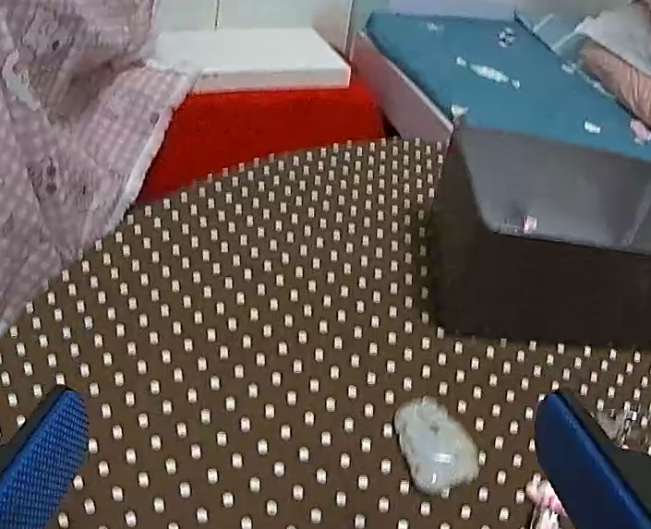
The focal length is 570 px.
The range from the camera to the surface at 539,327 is 26.7 centimeters.
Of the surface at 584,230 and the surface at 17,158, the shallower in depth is the surface at 584,230.
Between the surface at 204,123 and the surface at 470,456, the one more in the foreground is the surface at 470,456.
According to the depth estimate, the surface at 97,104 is 107.5 centimeters from the camera.
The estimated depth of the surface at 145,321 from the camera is 25.6 centimeters.
